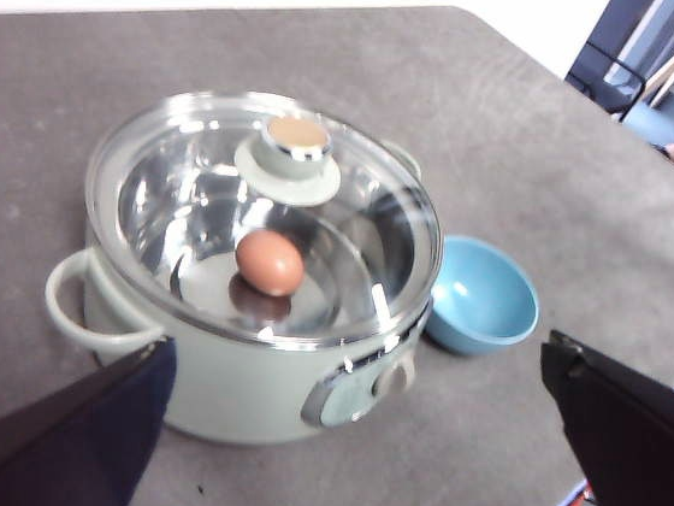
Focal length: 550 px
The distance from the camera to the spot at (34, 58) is 25.0 inches.
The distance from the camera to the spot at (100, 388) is 4.1 inches.
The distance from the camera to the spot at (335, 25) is 36.0 inches.
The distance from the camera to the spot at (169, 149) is 15.7 inches.
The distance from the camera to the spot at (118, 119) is 23.6 inches.
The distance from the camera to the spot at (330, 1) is 38.2 inches.
